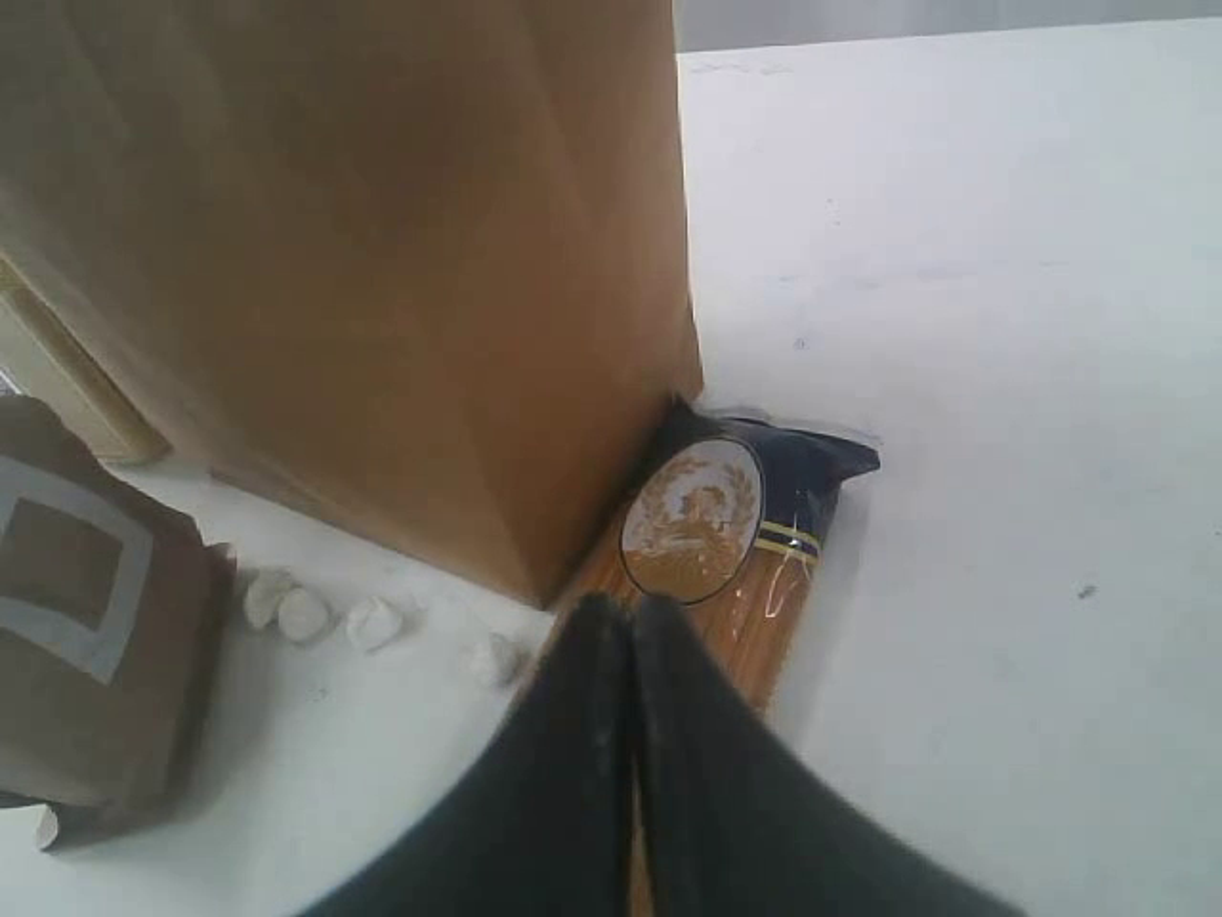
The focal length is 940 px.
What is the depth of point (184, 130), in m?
0.219
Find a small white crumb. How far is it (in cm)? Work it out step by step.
Position in the image: (375, 621)
Endpoints: (348, 639), (394, 608)
Size in pixels = sqrt((394 - 348)^2 + (639 - 608)^2) = 55 px
Real size ≈ 2.1 cm
Distance from the camera = focal length * real size / size in pixels = 940 * 2.1 / 55 = 35.9 cm
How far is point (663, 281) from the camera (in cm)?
36.2
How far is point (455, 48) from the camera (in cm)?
21.0
